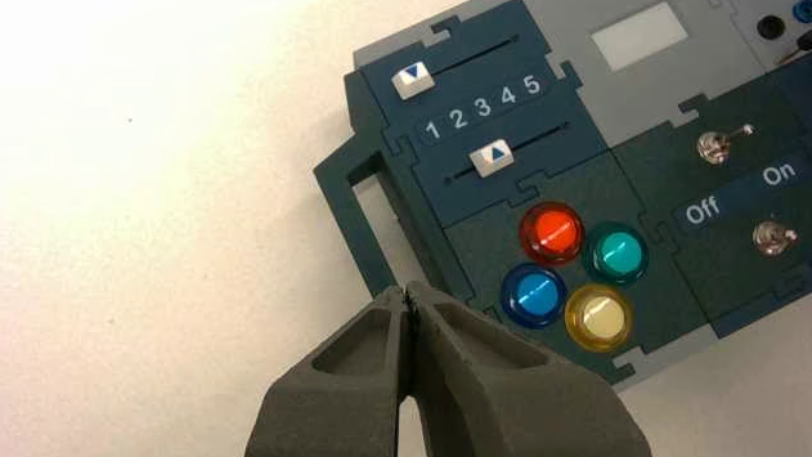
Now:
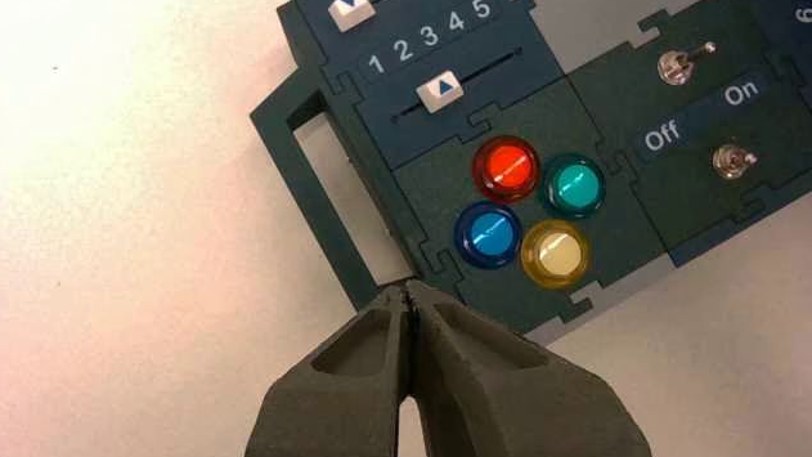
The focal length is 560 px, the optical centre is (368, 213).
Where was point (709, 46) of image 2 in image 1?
[747, 129]
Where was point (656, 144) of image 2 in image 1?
[697, 218]
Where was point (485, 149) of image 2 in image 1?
[533, 214]
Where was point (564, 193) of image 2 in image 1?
[608, 259]
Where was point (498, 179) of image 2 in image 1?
[544, 242]
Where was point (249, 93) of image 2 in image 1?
[309, 152]
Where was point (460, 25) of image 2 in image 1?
[511, 98]
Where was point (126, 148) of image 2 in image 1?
[188, 197]
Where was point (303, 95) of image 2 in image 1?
[363, 155]
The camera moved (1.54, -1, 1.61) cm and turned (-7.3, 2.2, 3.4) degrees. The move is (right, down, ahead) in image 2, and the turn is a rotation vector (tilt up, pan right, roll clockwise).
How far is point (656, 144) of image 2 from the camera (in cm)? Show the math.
In image 1: (697, 218)
Lens distortion: small
With the camera's turn undone = (697, 218) rotated by (7.3, -2.2, -3.4) degrees = (669, 128)
Parallax in y = 128 − 144 = -16 px
Pixels from centre = 128 − 213 = -85 px
Depth = (focal length × move down − pixels from centre × move ahead) ÷ parallax = (560 × (-1) − (-85) × 1.61) ÷ (-16) = (-560 − (-136.85)) ÷ (-16) = -423.15 ÷ (-16) = 26.4 cm
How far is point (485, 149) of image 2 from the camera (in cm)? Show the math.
In image 1: (533, 214)
Lens distortion: small
With the camera's turn undone = (533, 214) rotated by (7.3, -2.2, -3.4) degrees = (509, 133)
Parallax in x = 509 − 485 = 24 px
Pixels from centre = 509 − 368 = 141 px
Depth = (focal length × move right − pixels from centre × move ahead) ÷ parallax = (560 × 1.54 − 141 × 1.61) ÷ 24 = (862.4 − 227.01) ÷ 24 = 635.39 ÷ 24 = 26.5 cm
